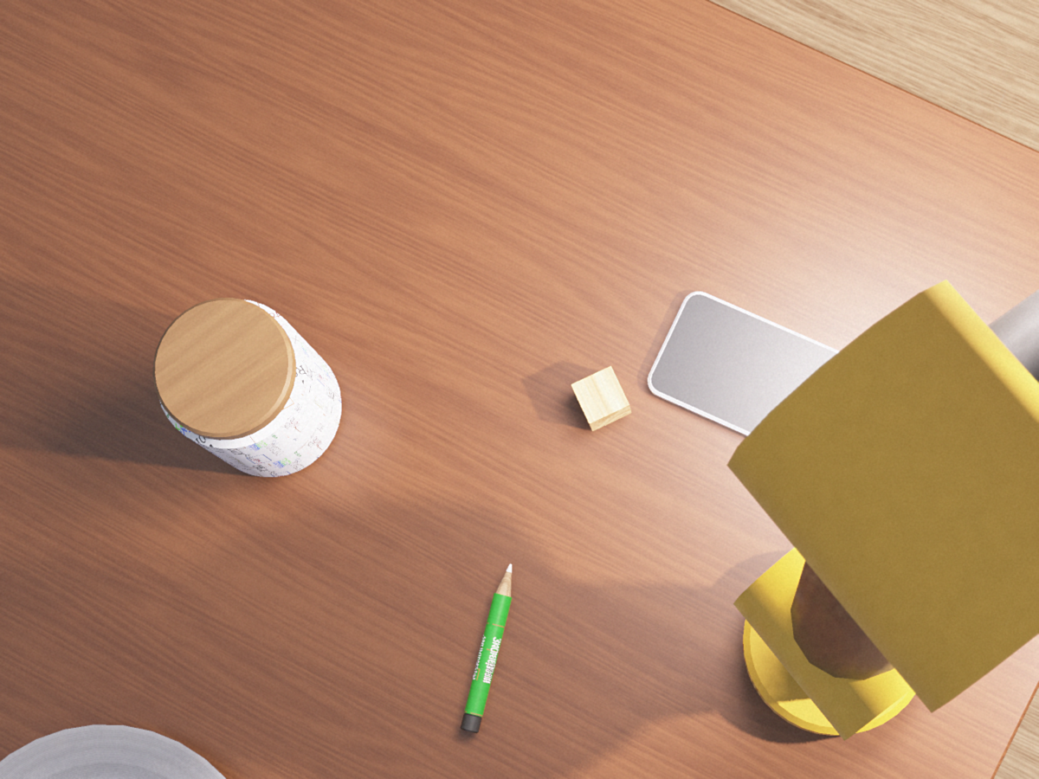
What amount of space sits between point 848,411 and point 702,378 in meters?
0.706

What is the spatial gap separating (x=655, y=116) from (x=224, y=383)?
1.132 ft

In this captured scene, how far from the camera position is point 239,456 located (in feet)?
3.869

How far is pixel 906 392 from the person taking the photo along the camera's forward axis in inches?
20.91

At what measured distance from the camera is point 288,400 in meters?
1.148

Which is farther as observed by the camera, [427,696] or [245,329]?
[427,696]

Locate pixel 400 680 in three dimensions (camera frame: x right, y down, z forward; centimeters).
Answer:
(-7.4, 18.2, 122.9)

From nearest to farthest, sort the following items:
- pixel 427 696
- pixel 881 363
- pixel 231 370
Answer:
pixel 881 363 → pixel 231 370 → pixel 427 696

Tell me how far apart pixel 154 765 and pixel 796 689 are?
1.303 ft

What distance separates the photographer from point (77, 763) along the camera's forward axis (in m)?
1.227

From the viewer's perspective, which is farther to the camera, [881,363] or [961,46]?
[961,46]

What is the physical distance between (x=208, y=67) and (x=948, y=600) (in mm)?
903

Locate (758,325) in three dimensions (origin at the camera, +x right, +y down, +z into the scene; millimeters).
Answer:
(150, -41, 1242)

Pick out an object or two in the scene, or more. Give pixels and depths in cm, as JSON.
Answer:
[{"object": "marker", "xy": [487, 655], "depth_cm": 121.5}, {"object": "cube", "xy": [601, 398], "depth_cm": 122.3}]

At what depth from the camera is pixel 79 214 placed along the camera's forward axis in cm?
131.2

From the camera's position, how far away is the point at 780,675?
3.844 feet

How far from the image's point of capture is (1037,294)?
1.965 ft

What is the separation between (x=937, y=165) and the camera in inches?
49.53
